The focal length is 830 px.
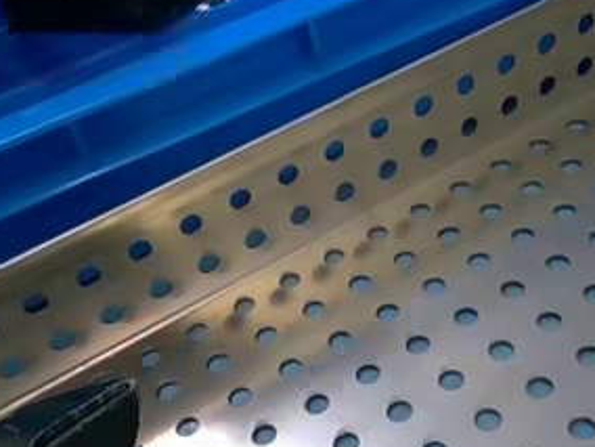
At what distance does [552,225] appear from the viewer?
22.6 centimetres

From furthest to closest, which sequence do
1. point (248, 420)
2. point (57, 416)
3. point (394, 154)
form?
1. point (394, 154)
2. point (248, 420)
3. point (57, 416)

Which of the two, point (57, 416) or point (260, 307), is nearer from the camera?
point (57, 416)

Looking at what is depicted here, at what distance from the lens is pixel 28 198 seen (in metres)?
0.228

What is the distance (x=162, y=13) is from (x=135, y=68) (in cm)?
6.7

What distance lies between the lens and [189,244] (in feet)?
0.747

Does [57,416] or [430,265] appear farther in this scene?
[430,265]

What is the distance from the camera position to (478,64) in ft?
0.794

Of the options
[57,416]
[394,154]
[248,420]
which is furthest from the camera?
[394,154]

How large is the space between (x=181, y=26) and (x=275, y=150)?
0.082 metres

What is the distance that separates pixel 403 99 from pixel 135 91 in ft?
0.241

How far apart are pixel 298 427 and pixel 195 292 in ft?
0.186

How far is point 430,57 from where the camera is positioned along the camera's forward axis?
0.772 feet

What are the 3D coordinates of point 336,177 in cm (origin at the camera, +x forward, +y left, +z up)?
(23.7, -1.1, 1.3)

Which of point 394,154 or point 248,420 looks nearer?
point 248,420

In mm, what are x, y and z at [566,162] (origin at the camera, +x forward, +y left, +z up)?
(246, -80, 18)

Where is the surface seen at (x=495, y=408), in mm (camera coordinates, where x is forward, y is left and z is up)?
(185, -45, -42)

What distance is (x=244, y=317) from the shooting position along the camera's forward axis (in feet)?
0.742

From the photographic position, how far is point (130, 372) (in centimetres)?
22.1

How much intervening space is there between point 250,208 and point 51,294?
58 mm

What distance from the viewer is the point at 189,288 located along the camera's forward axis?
0.233 m

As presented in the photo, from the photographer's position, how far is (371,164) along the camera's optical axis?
0.239 m

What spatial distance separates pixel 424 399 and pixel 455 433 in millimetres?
13
